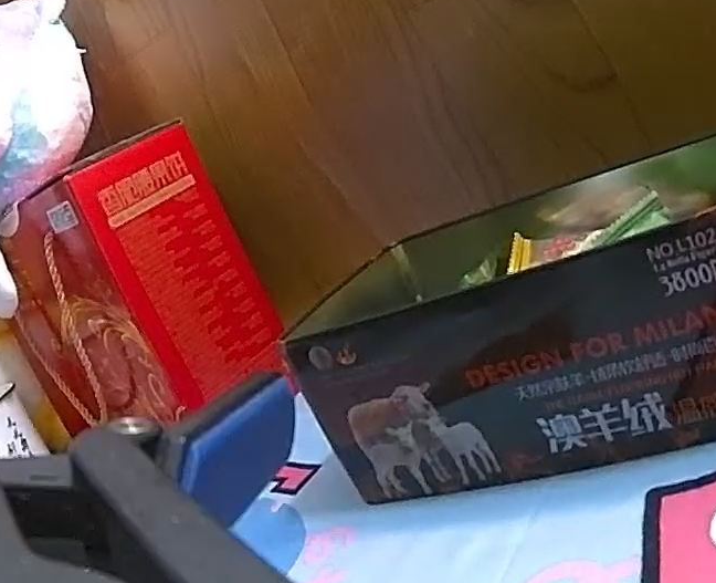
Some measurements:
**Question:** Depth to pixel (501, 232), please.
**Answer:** Around 41.1 centimeters.

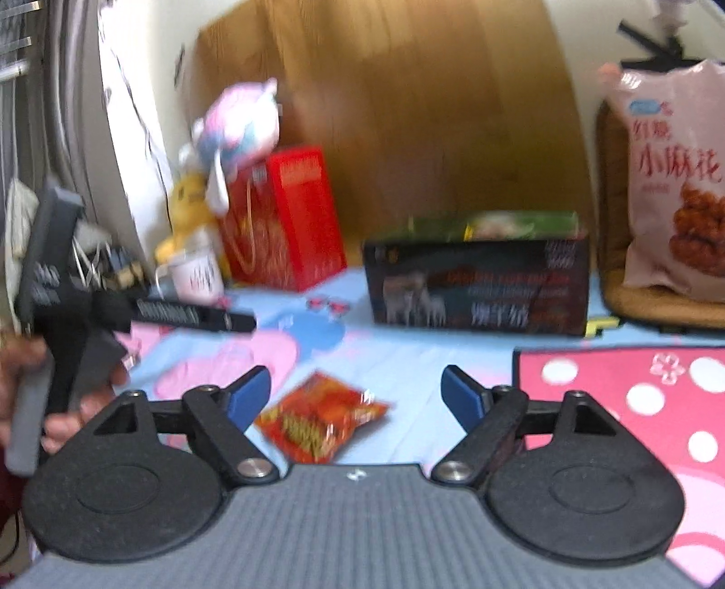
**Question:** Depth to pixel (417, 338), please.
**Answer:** Around 29.1 centimeters.

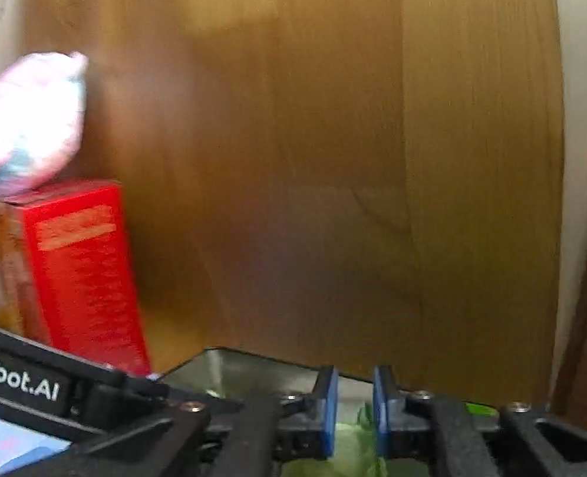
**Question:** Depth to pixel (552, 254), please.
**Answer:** Around 20.9 centimeters.

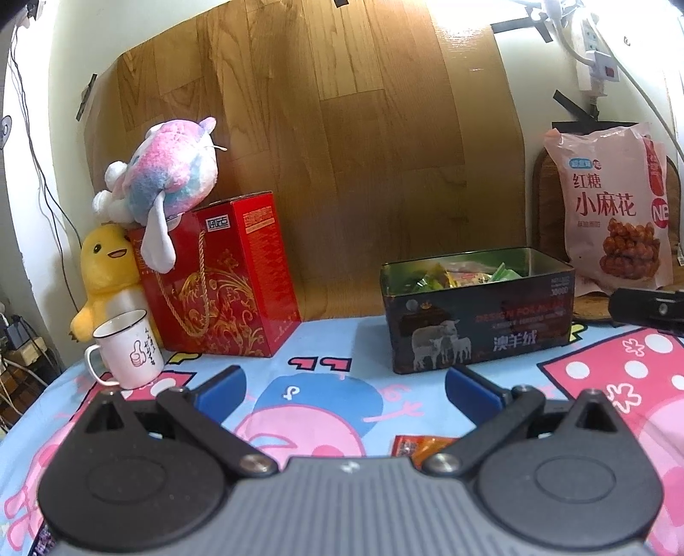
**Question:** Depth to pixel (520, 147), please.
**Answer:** Around 35.0 centimeters.

